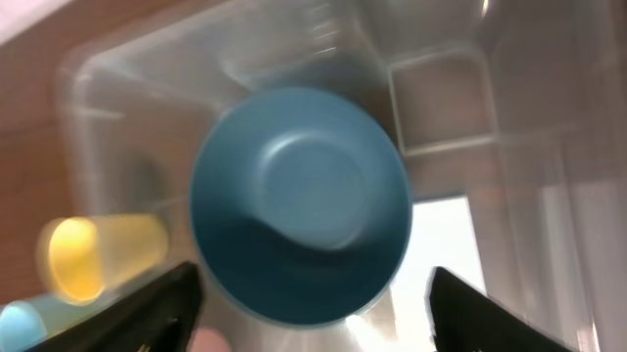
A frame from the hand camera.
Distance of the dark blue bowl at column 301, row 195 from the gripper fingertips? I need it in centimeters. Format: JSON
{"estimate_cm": 18.1}
